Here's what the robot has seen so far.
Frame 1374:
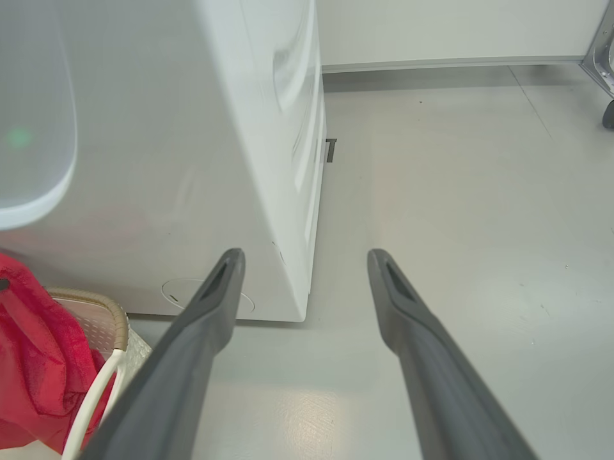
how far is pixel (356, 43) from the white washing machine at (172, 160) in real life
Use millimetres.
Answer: 727 millimeters
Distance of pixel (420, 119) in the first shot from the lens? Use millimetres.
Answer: 794 millimeters
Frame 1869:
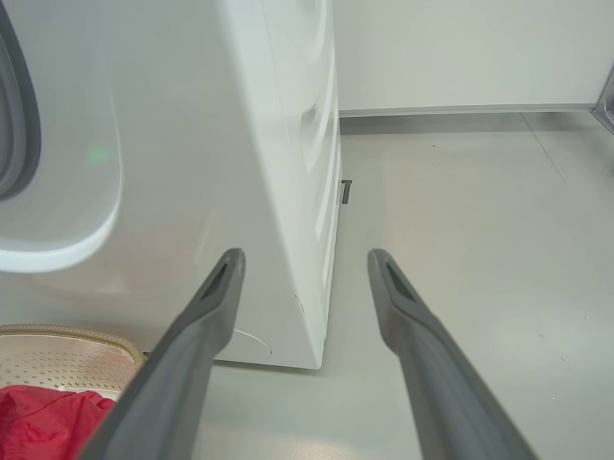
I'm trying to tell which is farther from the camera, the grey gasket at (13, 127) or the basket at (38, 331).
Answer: the basket
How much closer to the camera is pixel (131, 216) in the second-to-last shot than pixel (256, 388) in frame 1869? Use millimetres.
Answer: 163 millimeters
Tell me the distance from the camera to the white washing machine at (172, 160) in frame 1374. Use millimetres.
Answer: 216 millimeters
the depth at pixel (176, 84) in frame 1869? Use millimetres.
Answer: 161 millimeters
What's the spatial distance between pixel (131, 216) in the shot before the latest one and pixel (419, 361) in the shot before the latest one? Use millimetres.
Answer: 267 millimeters
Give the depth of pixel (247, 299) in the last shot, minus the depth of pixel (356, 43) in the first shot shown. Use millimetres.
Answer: -488 millimeters
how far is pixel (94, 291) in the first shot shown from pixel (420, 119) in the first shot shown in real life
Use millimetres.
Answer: 766 millimeters
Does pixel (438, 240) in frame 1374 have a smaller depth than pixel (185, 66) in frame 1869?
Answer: no
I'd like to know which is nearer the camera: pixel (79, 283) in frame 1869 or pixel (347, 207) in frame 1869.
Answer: pixel (79, 283) in frame 1869
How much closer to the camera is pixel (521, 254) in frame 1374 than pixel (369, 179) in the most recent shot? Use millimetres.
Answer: 299 millimeters
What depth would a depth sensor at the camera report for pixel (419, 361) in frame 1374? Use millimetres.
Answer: 71 millimeters
